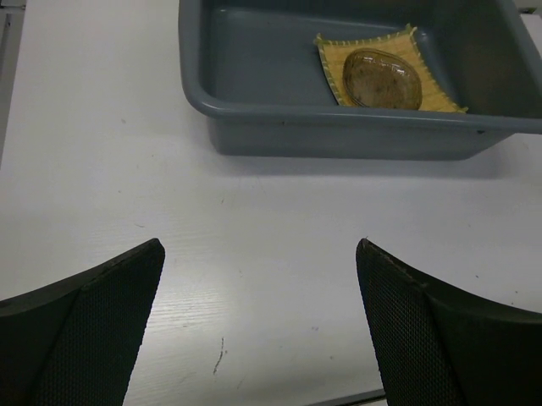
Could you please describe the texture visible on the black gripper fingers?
A fine, grid-like texture

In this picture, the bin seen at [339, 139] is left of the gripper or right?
right

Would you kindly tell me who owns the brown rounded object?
Sorry, the photo can't tell me that

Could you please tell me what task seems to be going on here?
Possibly picking or placing items in a container

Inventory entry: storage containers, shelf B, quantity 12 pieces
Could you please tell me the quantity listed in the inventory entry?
The listed quantity is 12 pieces.

